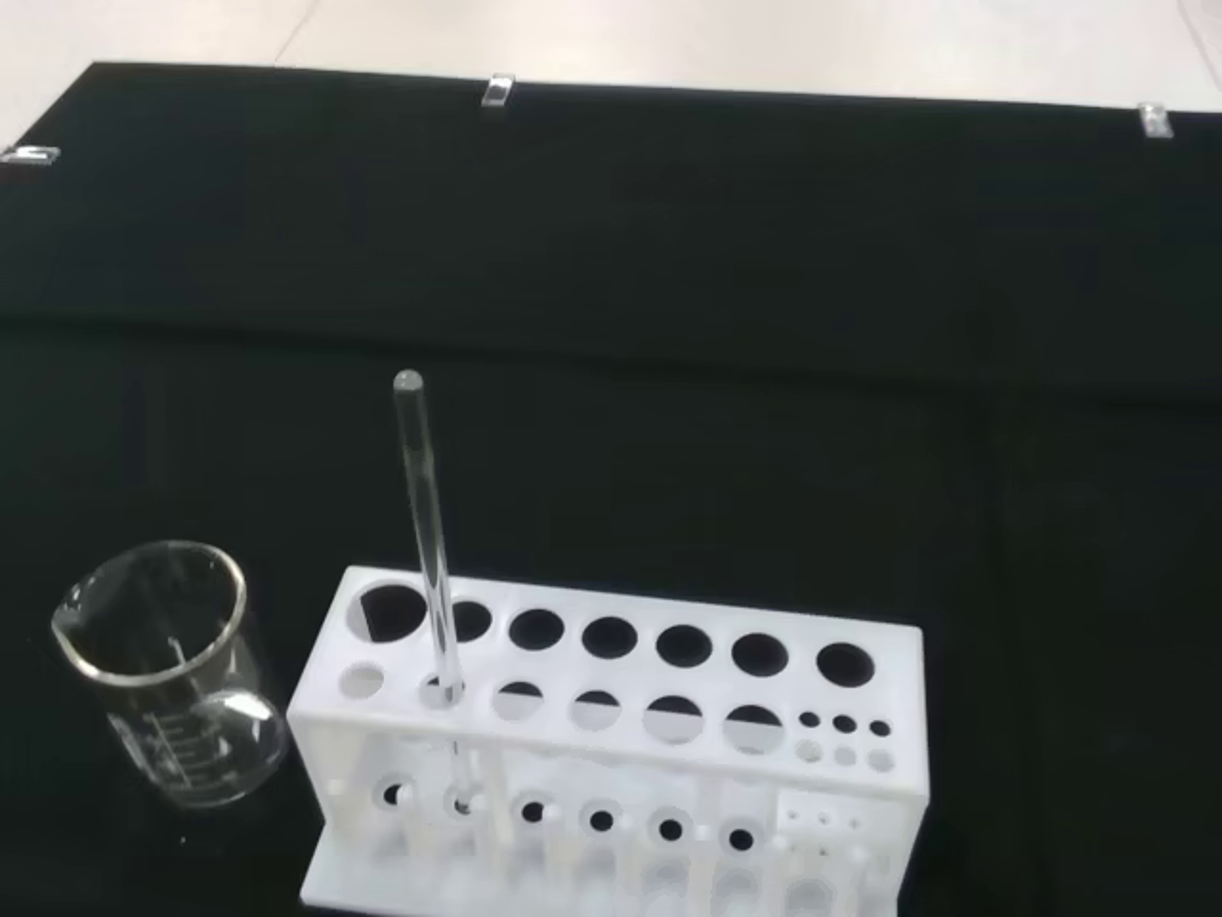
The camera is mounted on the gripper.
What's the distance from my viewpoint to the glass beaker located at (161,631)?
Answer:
48.1cm
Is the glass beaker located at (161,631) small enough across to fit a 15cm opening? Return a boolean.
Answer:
true
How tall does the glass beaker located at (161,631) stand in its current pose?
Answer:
9.5cm
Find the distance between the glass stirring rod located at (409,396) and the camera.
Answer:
30.8cm
